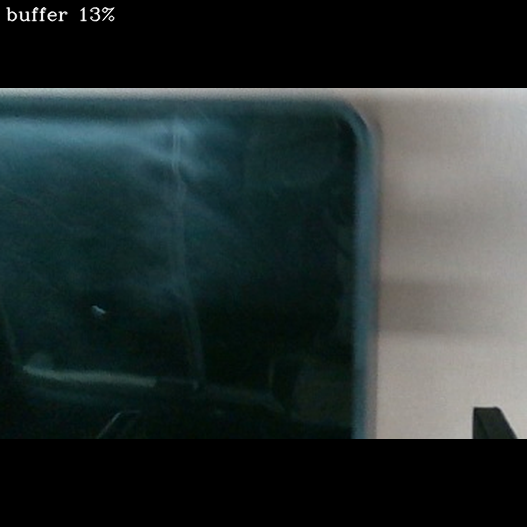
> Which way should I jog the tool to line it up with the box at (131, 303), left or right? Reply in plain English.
To line up with the box at (131, 303), the gripper must shift left.
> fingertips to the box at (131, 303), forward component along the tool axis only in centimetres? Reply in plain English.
Counting only the direction the gripper points, the box at (131, 303) is ahead of the jaw tips by 13.4 cm.
